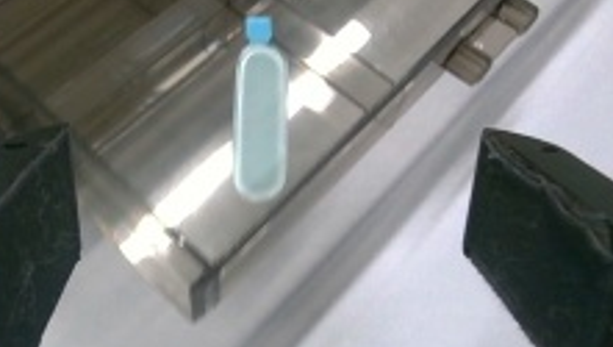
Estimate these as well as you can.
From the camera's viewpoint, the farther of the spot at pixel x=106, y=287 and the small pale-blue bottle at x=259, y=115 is the small pale-blue bottle at x=259, y=115.
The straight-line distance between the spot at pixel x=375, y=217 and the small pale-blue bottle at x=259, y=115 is 5.5 centimetres.
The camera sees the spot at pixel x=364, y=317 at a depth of 18.1 centimetres.
